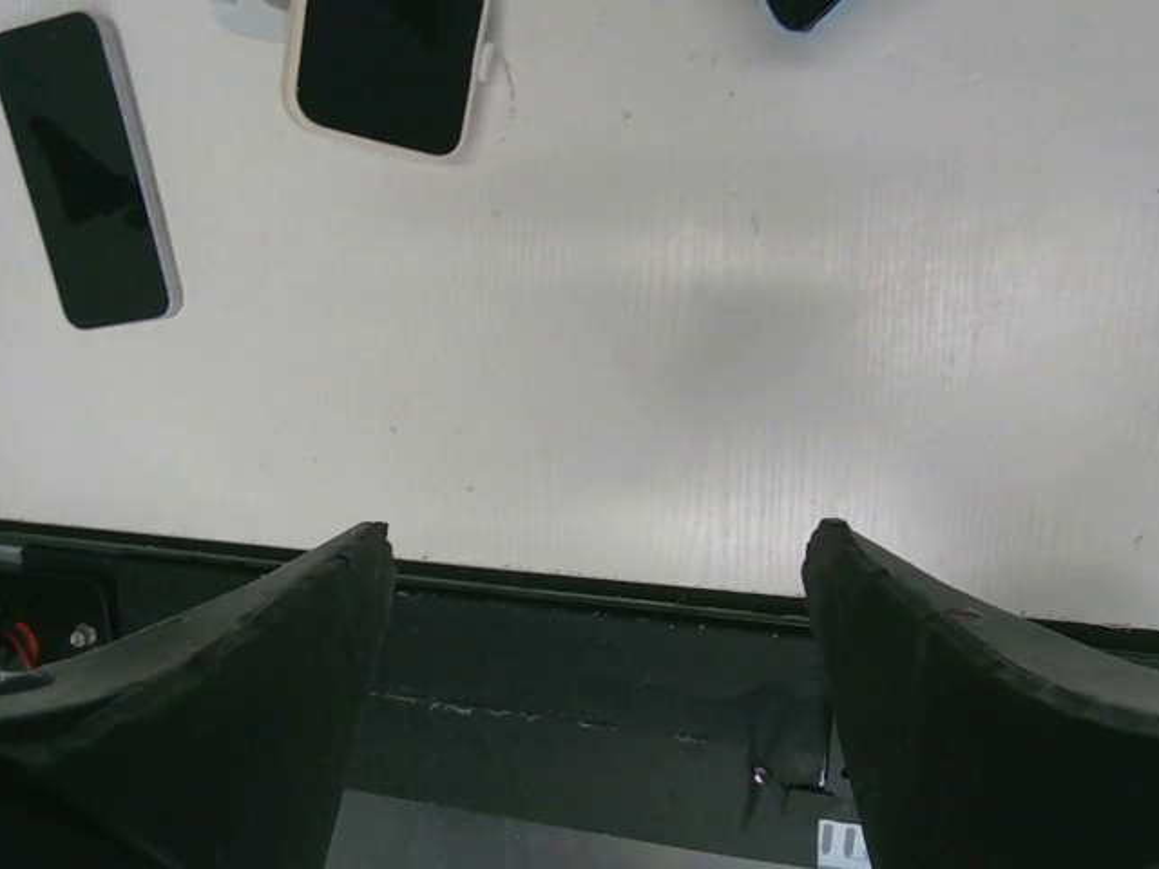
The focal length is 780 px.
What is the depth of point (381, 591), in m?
0.14
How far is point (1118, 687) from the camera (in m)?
0.07
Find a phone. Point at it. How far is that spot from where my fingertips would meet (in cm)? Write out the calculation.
Where the fingertips would meet: pixel (600, 535), depth ≈ 14.9 cm
Phone: pixel (388, 69), depth ≈ 30.5 cm
Forward = object depth - fingertip depth = 30.5 - 14.9 = 15.6 cm
Right of the fingertips ≈ -8.5 cm
Down from the fingertips ≈ -16.4 cm
Total distance = sqrt(forward^2 + right^2 + down^2) = sqrt(15.6^2 + (-8.5)^2 + (-16.4)^2) = 24.2 cm
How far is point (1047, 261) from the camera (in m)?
0.31
